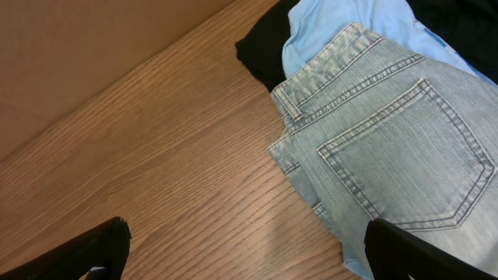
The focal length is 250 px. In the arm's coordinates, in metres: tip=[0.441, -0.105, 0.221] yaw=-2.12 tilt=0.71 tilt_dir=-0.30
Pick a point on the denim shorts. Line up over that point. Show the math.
Denim shorts: pixel (384, 151)
Spot straight below the gripper: (284, 213)
Gap right in the picture ≈ 0.106 m
Gap up in the picture ≈ 0.065 m
Picture right, in the arm's axes = (cos(yaw), sin(yaw)) = (cos(-2.12), sin(-2.12)) = (-0.522, -0.853)
Picture up, in the arm's axes = (-sin(yaw), cos(yaw)) = (0.853, -0.522)
Move = gap right × picture right + gap up × picture up = 0.106 × (-0.522, -0.853) + 0.065 × (0.853, -0.522) = (0.000, -0.124) m
Target = tip + move = (0.441, -0.105) + (0.000, -0.124) = (0.441, -0.229) m
Distance to move = √(0.000² + (-0.124)²) = 0.124 m
Lined up already (within 0.02 m)? 0.124 ≥ 0.02, so no
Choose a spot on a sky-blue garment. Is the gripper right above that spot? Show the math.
Sky-blue garment: pixel (319, 16)
Spot straight below the gripper: (284, 213)
Gap right in the picture ≈ 0.052 m
Gap up in the picture ≈ 0.238 m
Picture right, in the arm's axes = (cos(yaw), sin(yaw)) = (cos(-2.12), sin(-2.12)) = (-0.522, -0.853)
Picture up, in the arm's axes = (-sin(yaw), cos(yaw)) = (0.853, -0.522)
Move = gap right × picture right + gap up × picture up = 0.052 × (-0.522, -0.853) + 0.238 × (0.853, -0.522) = (0.176, -0.169) m
Target = tip + move = (0.441, -0.105) + (0.176, -0.169) = (0.617, -0.274) m
Distance to move = √(0.176² + (-0.169)²) = 0.244 m
Lined up (within 0.02 m)? 0.244 ≥ 0.02, so no
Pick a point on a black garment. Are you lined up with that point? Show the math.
Black garment: pixel (260, 47)
Spot straight below the gripper: (284, 213)
Gap right in the picture ≈ -0.025 m
Gap up in the picture ≈ 0.218 m
Picture right, in the arm's axes = (cos(yaw), sin(yaw)) = (cos(-2.12), sin(-2.12)) = (-0.522, -0.853)
Picture up, in the arm's axes = (-sin(yaw), cos(yaw)) = (0.853, -0.522)
Move = gap right × picture right + gap up × picture up = -0.025 × (-0.522, -0.853) + 0.218 × (0.853, -0.522) = (0.199, -0.092) m
Target = tip + move = (0.441, -0.105) + (0.199, -0.092) = (0.640, -0.197) m
Distance to move = √(0.199² + (-0.092)²) = 0.219 m
Lined up (within 0.02 m)? 0.219 ≥ 0.02, so no
